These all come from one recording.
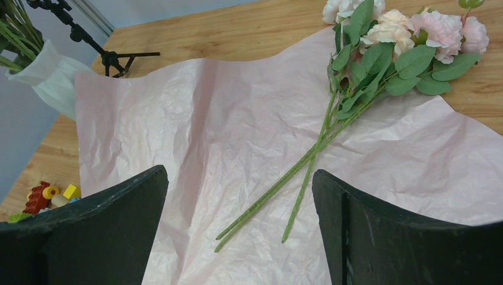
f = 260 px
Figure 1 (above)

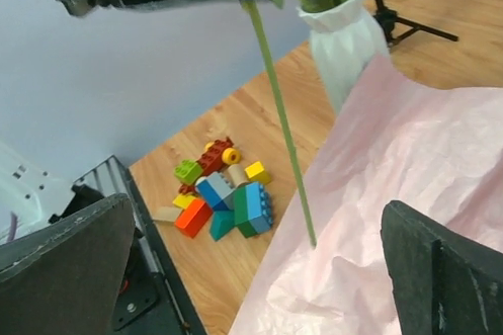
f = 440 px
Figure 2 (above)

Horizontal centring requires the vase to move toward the left.
